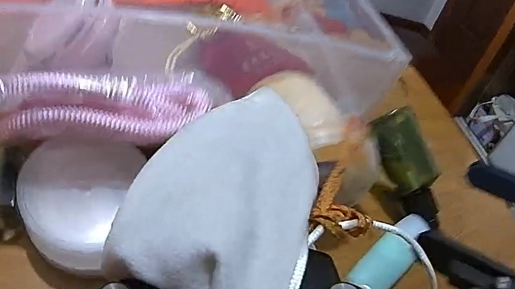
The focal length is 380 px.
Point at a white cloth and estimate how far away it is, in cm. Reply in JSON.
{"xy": [212, 221], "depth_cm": 8.6}
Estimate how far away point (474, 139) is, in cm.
139.2
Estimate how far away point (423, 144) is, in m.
0.217
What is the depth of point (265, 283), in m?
0.080
